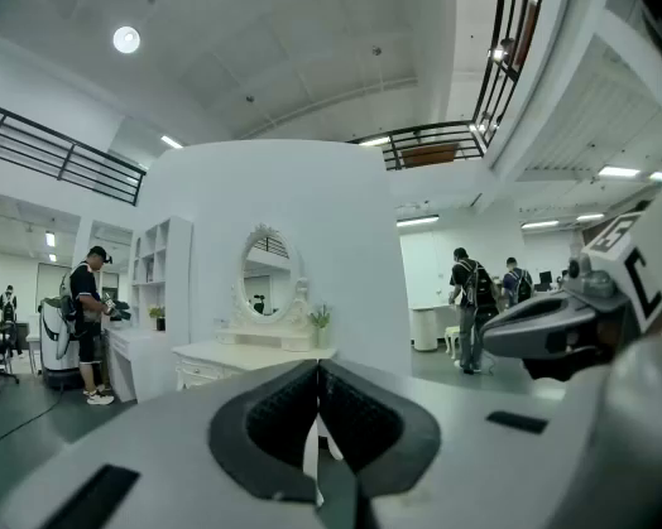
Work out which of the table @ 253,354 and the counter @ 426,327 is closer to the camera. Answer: Looks like the table.
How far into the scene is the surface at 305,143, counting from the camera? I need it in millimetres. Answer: Roughly 1403 mm from the viewpoint.
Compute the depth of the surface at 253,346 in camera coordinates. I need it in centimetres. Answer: About 109.6 cm from the camera.
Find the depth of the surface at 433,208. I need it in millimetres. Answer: Around 3472 mm.
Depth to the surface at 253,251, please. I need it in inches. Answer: Approximately 53.7 in.
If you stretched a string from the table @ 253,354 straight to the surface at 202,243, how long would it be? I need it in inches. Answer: Straight line: 49.6 in.
